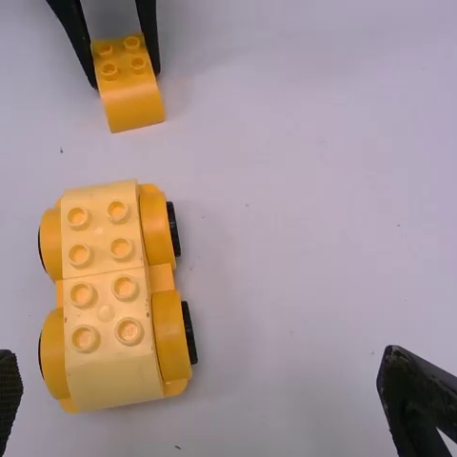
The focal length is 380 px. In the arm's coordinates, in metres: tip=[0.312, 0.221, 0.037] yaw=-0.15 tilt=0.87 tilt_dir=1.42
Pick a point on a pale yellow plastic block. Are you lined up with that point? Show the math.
Pale yellow plastic block: at (102, 242)
Going straight down, the gripper lands at: (199, 381)
Error right in the image ≈ -0.038 m
Error up in the image ≈ 0.050 m
Image right, in the arm's axes = (cos(yaw), sin(yaw)) = (cos(-0.15), sin(-0.15)) = (0.989, -0.149)
Image up, in the arm's axes = (-sin(yaw), cos(yaw)) = (0.149, 0.989)
Move = error right × image right + error up × image up = -0.038 × (0.989, -0.149) + 0.050 × (0.149, 0.989) = (-0.030, 0.055) m
Target = tip + move = (0.312, 0.221) + (-0.030, 0.055) = (0.282, 0.276) m
Distance to move = √((-0.030)² + 0.055²) = 0.063 m
Lined up (within 0.02 m)? 0.063 ≥ 0.02, so no
